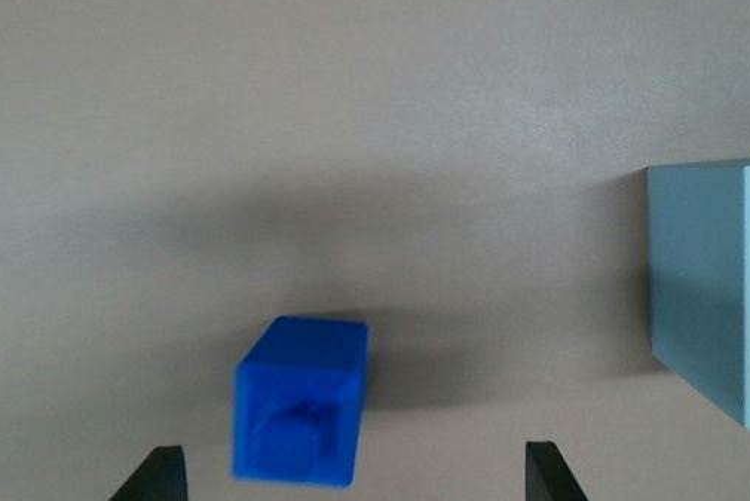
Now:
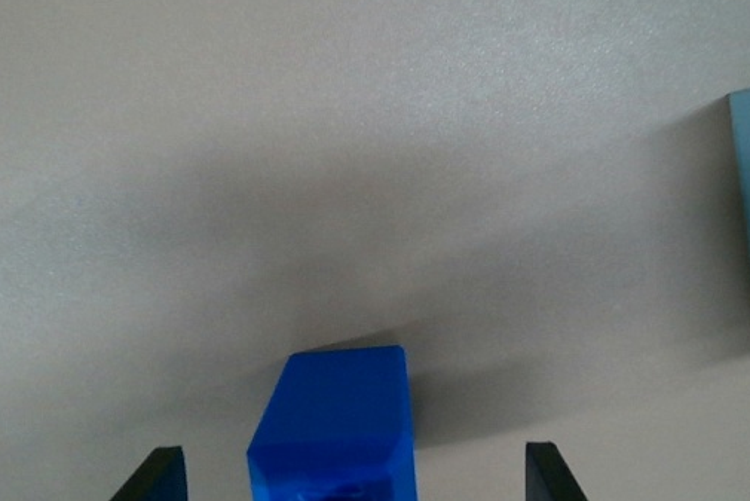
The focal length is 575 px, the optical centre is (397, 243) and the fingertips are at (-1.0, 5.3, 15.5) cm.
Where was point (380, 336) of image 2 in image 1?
[351, 313]
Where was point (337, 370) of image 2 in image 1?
[312, 331]
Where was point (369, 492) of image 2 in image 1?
[322, 410]
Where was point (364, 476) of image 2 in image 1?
[320, 397]
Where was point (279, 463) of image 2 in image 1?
[260, 375]
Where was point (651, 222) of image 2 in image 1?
[576, 256]
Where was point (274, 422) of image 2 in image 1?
[259, 350]
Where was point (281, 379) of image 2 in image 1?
[267, 330]
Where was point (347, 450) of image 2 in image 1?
[311, 377]
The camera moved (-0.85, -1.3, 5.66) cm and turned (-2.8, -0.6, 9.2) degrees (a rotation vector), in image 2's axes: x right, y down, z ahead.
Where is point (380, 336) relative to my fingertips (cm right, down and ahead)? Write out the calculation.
In image 1: (351, 313)
Lens distortion: small
With the camera's turn undone = (351, 313) rotated by (2.8, 0.6, -9.2) degrees = (367, 291)
Disparity in y = 291 - 336 = -45 px
Pixels from centre = 291 - 243 = 48 px
Depth = (focal length · move down - pixels from centre · move ahead) / disparity = (575 · (-1.3) - 48 · 5.66) / (-45) = (-747.5 - 271.68) / (-45) = -1019.18 / (-45) = 22.6 cm
Right of the camera = (x - centre x) · depth / focal length = (380 - 397) · 22.6 / 575 = -0.7 cm
Down from the camera = (y - centre y) · depth / focal length = (336 - 243) · 22.6 / 575 = 3.7 cm
From the fingertips = (right, down, depth) - fingertips = (-0.7, 3.7, 22.6) - (-1.0, 5.3, 15.5) = (0.3, -1.6, 7.1) cm
Between the fingers? no
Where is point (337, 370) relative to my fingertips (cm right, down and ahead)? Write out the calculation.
In image 1: (312, 331)
Lens distortion: small
With the camera's turn undone = (312, 331) rotated by (2.8, 0.6, -9.2) degrees = (331, 314)
Disparity in y = 314 - 370 = -56 px
Pixels from centre = 314 - 243 = 71 px
Depth = (focal length · move down - pixels from centre · move ahead) / disparity = (575 · (-1.3) - 71 · 5.66) / (-56) = (-747.5 - 401.86) / (-56) = -1149.36 / (-56) = 20.5 cm
Right of the camera = (x - centre x) · depth / focal length = (337 - 397) · 20.5 / 575 = -2.1 cm
Down from the camera = (y - centre y) · depth / focal length = (370 - 243) · 20.5 / 575 = 4.5 cm
From the fingertips = (right, down, depth) - fingertips = (-2.1, 4.5, 20.5) - (-1.0, 5.3, 15.5) = (-1.1, -0.8, 5.0) cm
Between the fingers? no
